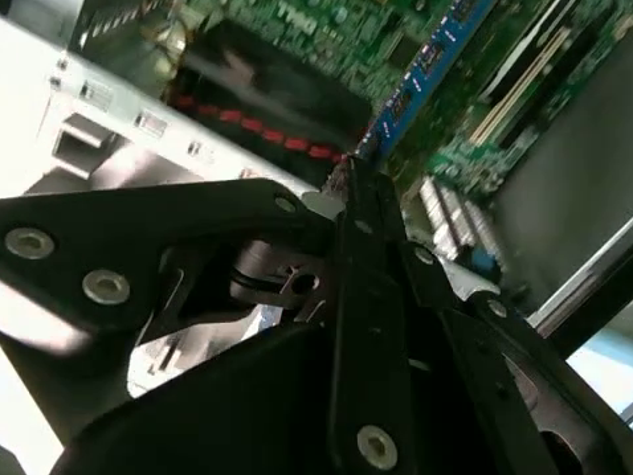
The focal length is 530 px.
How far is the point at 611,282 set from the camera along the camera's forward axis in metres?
0.229

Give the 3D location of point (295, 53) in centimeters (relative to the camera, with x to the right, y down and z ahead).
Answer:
(-1.3, -11.8, 33.5)

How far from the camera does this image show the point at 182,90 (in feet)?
0.675

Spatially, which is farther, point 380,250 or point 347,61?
point 347,61

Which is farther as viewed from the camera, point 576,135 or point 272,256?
point 576,135

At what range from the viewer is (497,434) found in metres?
0.077

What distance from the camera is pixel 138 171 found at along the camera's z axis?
392 millimetres

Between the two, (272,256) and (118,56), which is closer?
(272,256)

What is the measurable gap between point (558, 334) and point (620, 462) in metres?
0.167

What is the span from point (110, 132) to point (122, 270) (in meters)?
0.304

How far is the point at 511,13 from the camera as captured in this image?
27.8cm

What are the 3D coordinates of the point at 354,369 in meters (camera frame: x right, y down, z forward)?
(0.006, 0.019, 0.078)

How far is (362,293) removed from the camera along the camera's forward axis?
96mm

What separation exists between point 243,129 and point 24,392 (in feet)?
0.495

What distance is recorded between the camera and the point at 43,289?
69 mm

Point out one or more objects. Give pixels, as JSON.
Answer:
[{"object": "ram", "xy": [437, 56]}]

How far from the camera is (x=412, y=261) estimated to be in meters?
0.126
